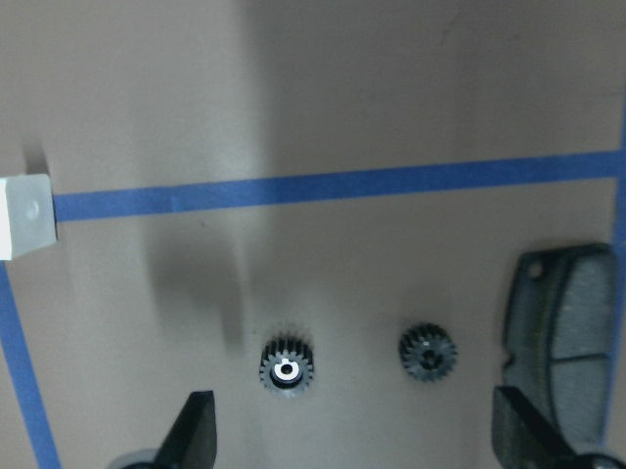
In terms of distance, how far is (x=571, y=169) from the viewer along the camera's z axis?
19.1 centimetres

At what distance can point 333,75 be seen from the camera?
6.87 inches

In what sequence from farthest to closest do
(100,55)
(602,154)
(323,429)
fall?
(323,429) → (602,154) → (100,55)

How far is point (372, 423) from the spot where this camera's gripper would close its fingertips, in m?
0.068

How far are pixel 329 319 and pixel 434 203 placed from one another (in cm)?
6.8

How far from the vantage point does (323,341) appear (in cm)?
20.3

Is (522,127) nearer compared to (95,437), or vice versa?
(522,127)

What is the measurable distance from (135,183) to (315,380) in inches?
4.53

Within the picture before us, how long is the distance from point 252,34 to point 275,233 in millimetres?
77

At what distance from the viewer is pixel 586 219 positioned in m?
0.198

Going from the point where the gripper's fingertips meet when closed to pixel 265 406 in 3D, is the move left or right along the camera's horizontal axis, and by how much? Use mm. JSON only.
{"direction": "left", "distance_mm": 35}

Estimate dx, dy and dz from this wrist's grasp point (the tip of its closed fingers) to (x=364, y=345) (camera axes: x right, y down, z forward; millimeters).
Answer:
(10, -8, 47)

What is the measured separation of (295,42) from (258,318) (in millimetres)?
114

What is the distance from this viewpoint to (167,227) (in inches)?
7.30

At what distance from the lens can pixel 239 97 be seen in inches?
6.88

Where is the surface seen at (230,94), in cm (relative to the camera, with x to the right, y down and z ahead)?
(-3.3, -5.5, 17.4)

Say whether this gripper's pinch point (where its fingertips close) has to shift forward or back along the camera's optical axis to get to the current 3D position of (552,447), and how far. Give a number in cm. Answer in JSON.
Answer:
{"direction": "back", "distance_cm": 5.0}

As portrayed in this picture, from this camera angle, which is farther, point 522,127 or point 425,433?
point 425,433

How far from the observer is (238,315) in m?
0.198

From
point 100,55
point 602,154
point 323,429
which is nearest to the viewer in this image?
point 100,55

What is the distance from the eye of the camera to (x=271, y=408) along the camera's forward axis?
0.682 feet

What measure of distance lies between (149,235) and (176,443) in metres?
0.094

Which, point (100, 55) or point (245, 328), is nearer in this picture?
point (100, 55)

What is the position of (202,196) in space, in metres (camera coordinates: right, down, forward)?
(-0.046, -0.016, 0.183)

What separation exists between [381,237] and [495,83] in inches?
2.99

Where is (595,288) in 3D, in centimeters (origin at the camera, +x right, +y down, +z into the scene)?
(11.7, 2.2, 18.9)

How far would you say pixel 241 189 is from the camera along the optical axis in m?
0.184
